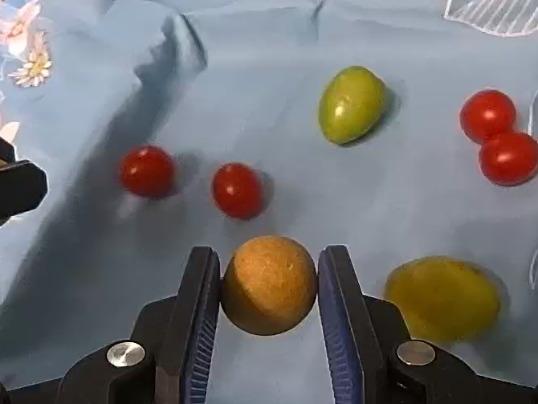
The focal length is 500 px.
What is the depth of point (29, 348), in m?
0.219
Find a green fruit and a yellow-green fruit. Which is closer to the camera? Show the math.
Green fruit: pixel (353, 102), depth ≈ 25.6 cm
Yellow-green fruit: pixel (447, 302), depth ≈ 16.6 cm
Compare the depths: 16.6 < 25.6
Answer: yellow-green fruit
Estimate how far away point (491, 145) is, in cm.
21.8
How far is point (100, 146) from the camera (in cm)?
28.7
